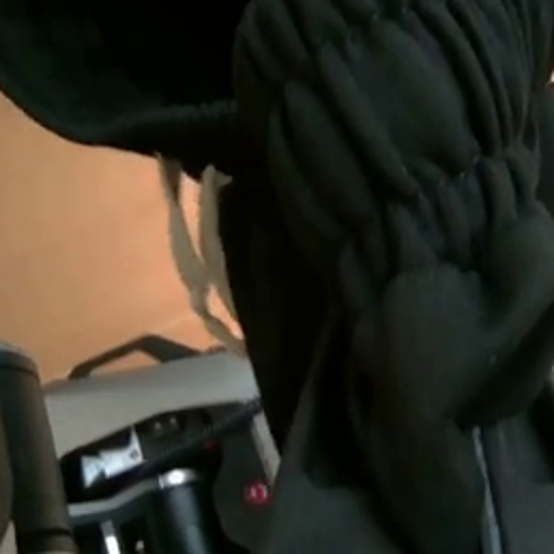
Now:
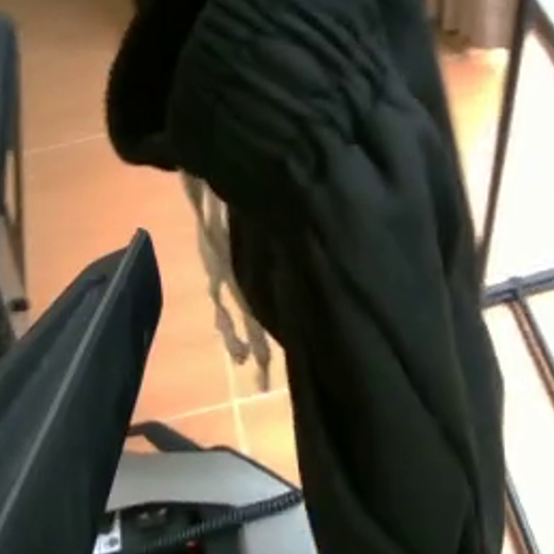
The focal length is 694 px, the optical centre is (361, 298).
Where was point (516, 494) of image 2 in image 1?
hidden
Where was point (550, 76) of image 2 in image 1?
out of view
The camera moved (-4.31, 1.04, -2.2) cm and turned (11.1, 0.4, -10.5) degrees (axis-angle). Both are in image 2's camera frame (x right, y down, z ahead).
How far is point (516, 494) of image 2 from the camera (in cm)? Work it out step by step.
Same point in image 1: hidden, so can't triangulate
Depth by eye ~ 121.5 cm
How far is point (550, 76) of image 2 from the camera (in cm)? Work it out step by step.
Same point in image 1: out of view, so can't triangulate
Depth by eye ~ 176.1 cm
